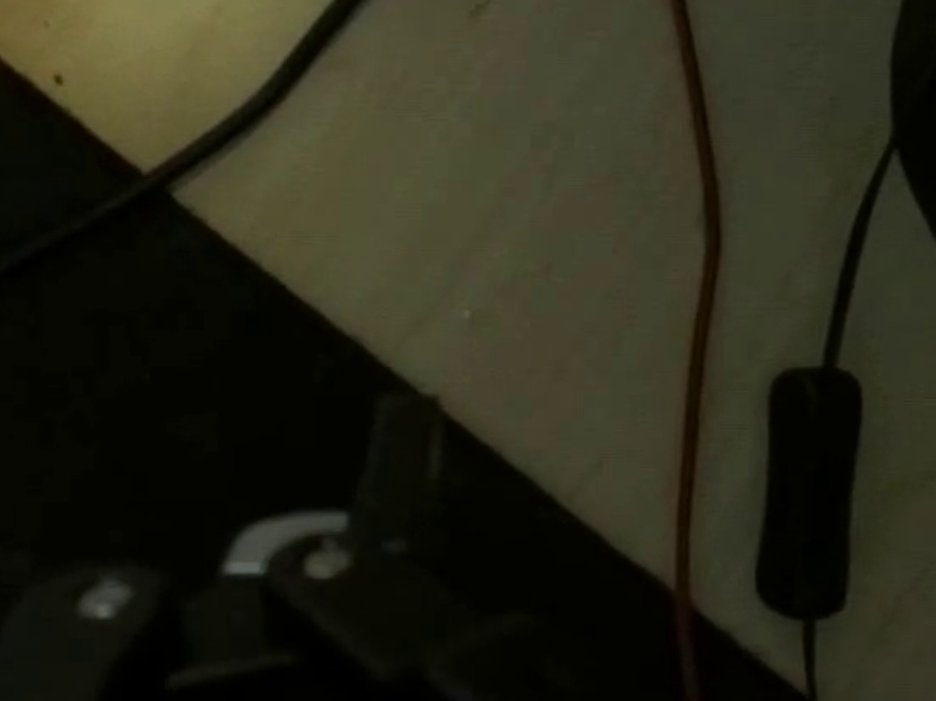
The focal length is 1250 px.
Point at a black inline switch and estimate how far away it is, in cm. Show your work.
Location: (802, 567)
Opposite edges: (799, 620), (817, 368)
Size in pixels = sqrt((817 - 799)**2 + (620 - 368)**2) = 253 px
Actual size ~ 6.2 cm
Depth = focal length * actual size / size in pixels = 1250 * 6.2 / 253 = 30.6 cm
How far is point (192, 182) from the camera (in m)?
0.27
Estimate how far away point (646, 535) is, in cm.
30.7
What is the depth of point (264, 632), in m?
0.11
